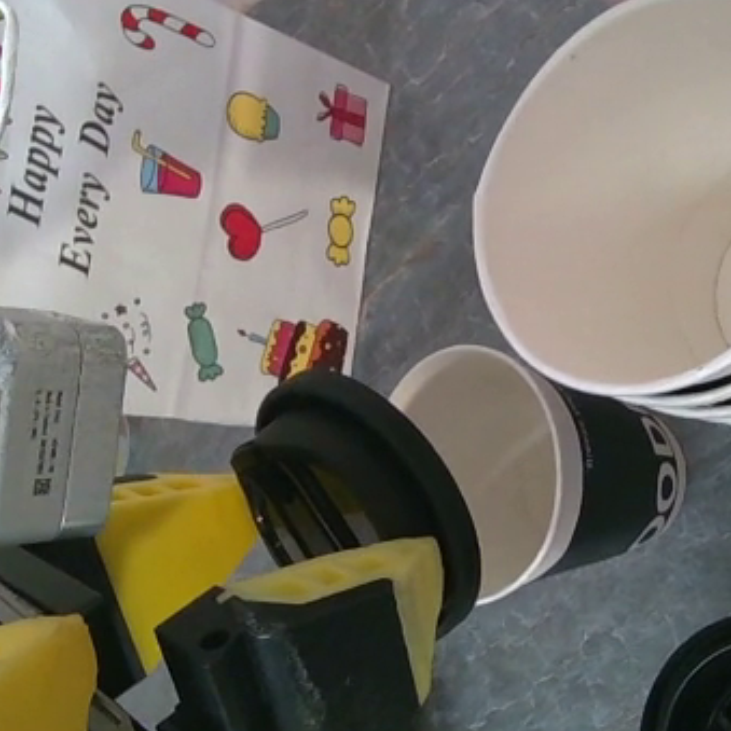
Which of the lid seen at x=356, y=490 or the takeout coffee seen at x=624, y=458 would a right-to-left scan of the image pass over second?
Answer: the lid
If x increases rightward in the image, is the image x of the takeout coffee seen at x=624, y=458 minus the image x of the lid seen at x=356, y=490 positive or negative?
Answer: positive
